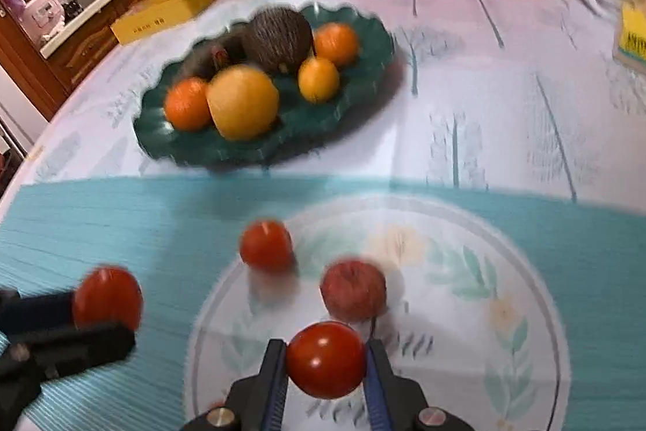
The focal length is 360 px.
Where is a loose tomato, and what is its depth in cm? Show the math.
Location: (267, 245)
Opposite edges: (239, 253), (293, 246)
Size in the image = √((293 − 239)² + (253 − 246)²) = 54 px
Actual size ≈ 3.0 cm
Distance = focal length × actual size ÷ size in the image = 360 × 3.0 ÷ 54 = 20.0 cm
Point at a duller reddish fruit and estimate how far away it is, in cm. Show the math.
Location: (354, 292)
Opposite edges: (319, 290), (387, 290)
Size in the image = 387 − 319 = 68 px
Actual size ≈ 3.1 cm
Distance = focal length × actual size ÷ size in the image = 360 × 3.1 ÷ 68 = 16.4 cm
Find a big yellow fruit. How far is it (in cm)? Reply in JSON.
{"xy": [243, 103], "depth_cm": 22.1}
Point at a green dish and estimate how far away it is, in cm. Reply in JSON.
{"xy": [370, 32], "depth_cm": 26.8}
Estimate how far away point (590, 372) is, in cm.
13.6
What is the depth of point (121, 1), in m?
1.084
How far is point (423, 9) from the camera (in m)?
0.318
